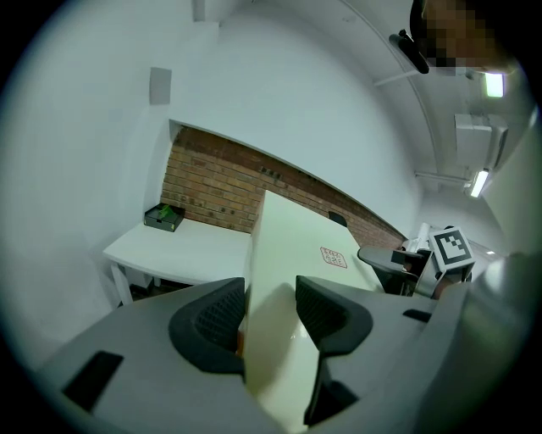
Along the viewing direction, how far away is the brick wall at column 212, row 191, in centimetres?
98.7 centimetres from the camera.
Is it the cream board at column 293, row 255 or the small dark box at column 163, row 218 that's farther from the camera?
It's the small dark box.
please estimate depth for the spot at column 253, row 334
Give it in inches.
2.7 inches from the camera.
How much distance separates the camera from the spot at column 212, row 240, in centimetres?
That's 85.4 centimetres.
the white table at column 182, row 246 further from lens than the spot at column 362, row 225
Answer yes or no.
No
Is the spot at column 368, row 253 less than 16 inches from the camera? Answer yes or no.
Yes
